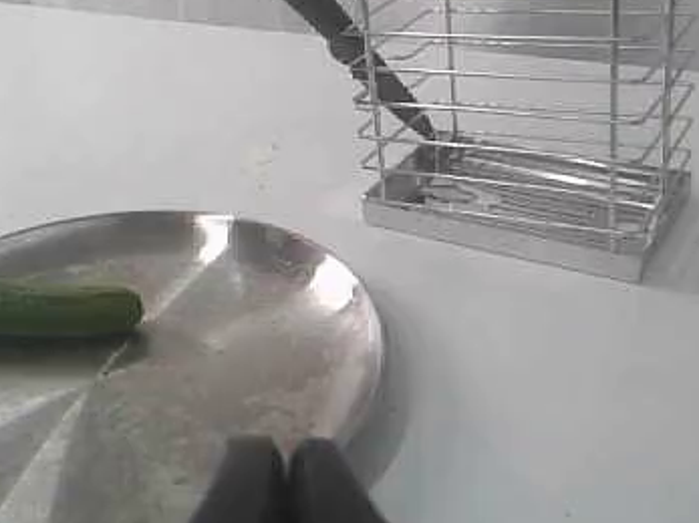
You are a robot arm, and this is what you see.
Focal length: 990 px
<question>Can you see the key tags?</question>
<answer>no</answer>
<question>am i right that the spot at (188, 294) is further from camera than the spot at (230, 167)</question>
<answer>no</answer>
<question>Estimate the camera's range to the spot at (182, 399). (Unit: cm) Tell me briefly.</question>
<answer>Close to 43.3 centimeters.</answer>
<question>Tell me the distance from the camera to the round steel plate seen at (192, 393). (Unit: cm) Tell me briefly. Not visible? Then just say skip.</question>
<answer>It's about 43.7 centimeters away.</answer>
